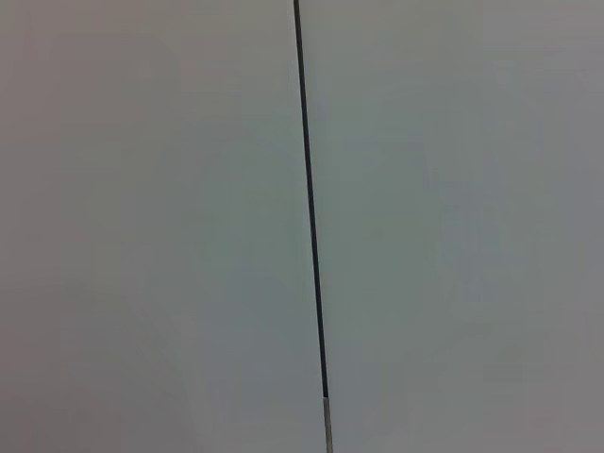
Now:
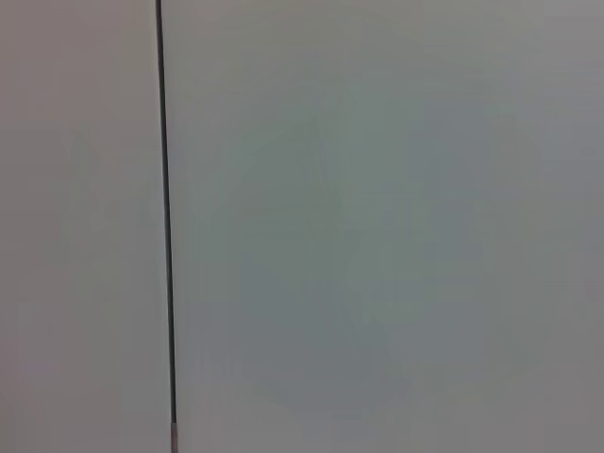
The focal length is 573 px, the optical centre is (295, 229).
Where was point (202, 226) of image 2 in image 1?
[344, 205]
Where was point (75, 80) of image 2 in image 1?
[222, 73]
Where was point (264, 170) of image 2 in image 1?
[405, 145]
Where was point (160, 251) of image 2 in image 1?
[305, 231]
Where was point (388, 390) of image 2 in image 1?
[545, 365]
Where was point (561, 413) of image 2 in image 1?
out of view
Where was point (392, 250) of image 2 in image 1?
[544, 219]
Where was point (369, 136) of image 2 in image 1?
[514, 102]
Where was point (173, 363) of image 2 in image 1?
[321, 340]
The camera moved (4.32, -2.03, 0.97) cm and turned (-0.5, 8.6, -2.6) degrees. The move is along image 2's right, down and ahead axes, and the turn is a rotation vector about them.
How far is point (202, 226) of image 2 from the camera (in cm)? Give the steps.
In image 1: (344, 205)
Lens distortion: small
Corrected for the turn = (344, 205) rotated by (0.5, -8.6, 2.6) degrees = (259, 200)
Disparity in x = 259 - 202 = 57 px
Pixels from centre = 259 - 295 = -36 px
Depth = (focal length * move right - pixels from centre * move ahead) / disparity = (573 * 4.32 - (-36) * 0.97) / 57 = (2475.36 - (-34.92)) / 57 = 2510.28 / 57 = 44.0 cm
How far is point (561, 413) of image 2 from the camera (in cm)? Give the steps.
In image 1: out of view, so can't triangulate
Depth by eye ≈ 44.9 cm
